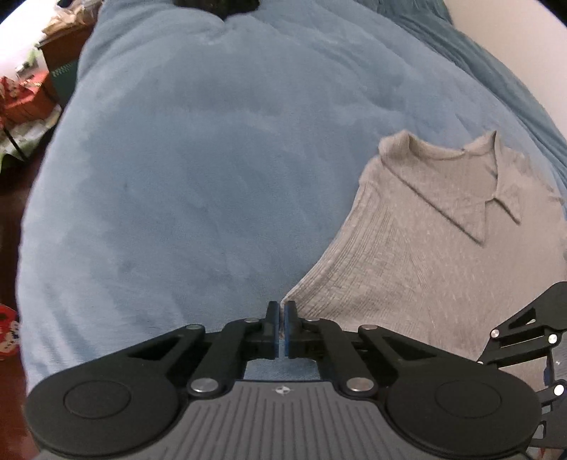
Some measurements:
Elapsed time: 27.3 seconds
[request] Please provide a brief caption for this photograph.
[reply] Gripper above a garment on a bed
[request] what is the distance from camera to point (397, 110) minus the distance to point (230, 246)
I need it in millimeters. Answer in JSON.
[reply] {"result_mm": 125}
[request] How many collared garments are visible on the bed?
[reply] One
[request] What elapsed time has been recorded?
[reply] The recorded elapsed time is 27.3 seconds.
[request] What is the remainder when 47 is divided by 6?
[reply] The remainder when 47 is divided by 6 is 5.
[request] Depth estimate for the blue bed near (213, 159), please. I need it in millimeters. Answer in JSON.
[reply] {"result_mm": 249}
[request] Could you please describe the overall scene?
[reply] A black gripper is positioned over a bed covered in blue-grey fabric. A greyish-beige collared garment lies on the right side of the bed, with one edge close to the tips of the gripper. Part of a dark reddish floor and some red items are visible on the left.
